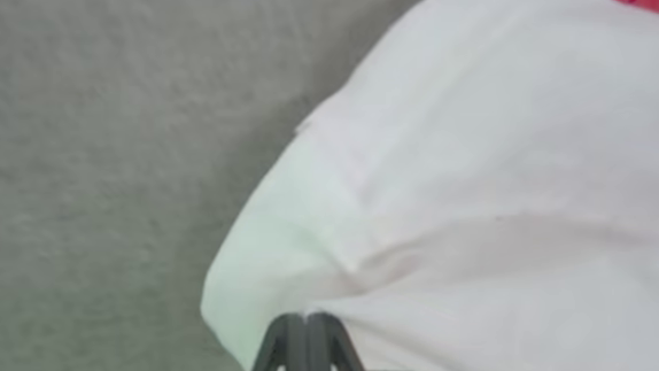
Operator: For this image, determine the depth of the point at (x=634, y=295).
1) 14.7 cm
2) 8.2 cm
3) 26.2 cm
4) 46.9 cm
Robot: 1
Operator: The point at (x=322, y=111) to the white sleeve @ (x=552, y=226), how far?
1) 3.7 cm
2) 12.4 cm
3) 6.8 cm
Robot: 3
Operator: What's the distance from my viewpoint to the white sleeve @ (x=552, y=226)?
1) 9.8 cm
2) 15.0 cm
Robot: 2
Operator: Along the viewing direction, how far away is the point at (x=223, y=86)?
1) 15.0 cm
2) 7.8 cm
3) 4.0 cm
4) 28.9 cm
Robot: 1
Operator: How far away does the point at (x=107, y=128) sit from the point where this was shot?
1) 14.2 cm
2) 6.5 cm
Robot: 1
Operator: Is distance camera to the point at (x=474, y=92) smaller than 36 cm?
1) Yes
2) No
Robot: 1
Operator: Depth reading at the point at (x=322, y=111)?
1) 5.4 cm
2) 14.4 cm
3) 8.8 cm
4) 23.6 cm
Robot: 2
